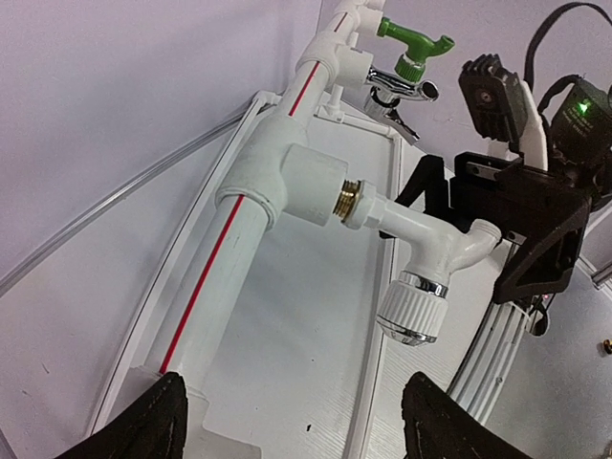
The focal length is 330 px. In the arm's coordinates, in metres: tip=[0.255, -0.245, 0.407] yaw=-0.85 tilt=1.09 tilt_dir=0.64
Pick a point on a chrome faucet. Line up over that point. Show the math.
Chrome faucet: pixel (400, 88)
Going straight down, the gripper lands at: (258, 424)
Offset right in the image ≈ 0.094 m
Offset up in the image ≈ 0.238 m
Image right, in the arm's axes = (cos(yaw), sin(yaw)) = (cos(-0.85), sin(-0.85)) = (0.660, -0.751)
Image up, in the arm's axes = (-sin(yaw), cos(yaw)) = (0.751, 0.660)
Move = offset right × image right + offset up × image up = 0.094 × (0.660, -0.751) + 0.238 × (0.751, 0.660) = (0.241, 0.086) m
Target = tip + move = (0.255, -0.245) + (0.241, 0.086) = (0.496, -0.159) m
Distance to move = √(0.241² + 0.086²) = 0.256 m
Already lined up (within 0.02 m)? 0.256 ≥ 0.02, so no
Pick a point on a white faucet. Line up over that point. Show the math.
White faucet: pixel (421, 251)
Going straight down, the gripper lands at: (258, 424)
Offset right in the image ≈ 0.075 m
Offset up in the image ≈ 0.078 m
Image right, in the arm's axes = (cos(yaw), sin(yaw)) = (cos(-0.85), sin(-0.85)) = (0.660, -0.751)
Image up, in the arm's axes = (-sin(yaw), cos(yaw)) = (0.751, 0.660)
Move = offset right × image right + offset up × image up = 0.075 × (0.660, -0.751) + 0.078 × (0.751, 0.660) = (0.108, -0.005) m
Target = tip + move = (0.255, -0.245) + (0.108, -0.005) = (0.363, -0.250) m
Distance to move = √(0.108² + (-0.005)²) = 0.108 m
Already lined up (within 0.02 m)? 0.108 ≥ 0.02, so no
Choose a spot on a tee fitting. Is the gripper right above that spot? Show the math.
Tee fitting: pixel (286, 176)
Going straight down, the gripper lands at: (258, 424)
Offset right in the image ≈ -0.005 m (measured in the arm's xy plane; from this camera angle, the point appears right of the landing spot)
Offset up in the image ≈ 0.102 m
Image right, in the arm's axes = (cos(yaw), sin(yaw)) = (cos(-0.85), sin(-0.85)) = (0.660, -0.751)
Image up, in the arm's axes = (-sin(yaw), cos(yaw)) = (0.751, 0.660)
Move = offset right × image right + offset up × image up = -0.005 × (0.660, -0.751) + 0.102 × (0.751, 0.660) = (0.073, 0.071) m
Target = tip + move = (0.255, -0.245) + (0.073, 0.071) = (0.328, -0.174) m
Distance to move = √(0.073² + 0.071²) = 0.102 m
Lined up (within 0.02 m)? 0.102 ≥ 0.02, so no
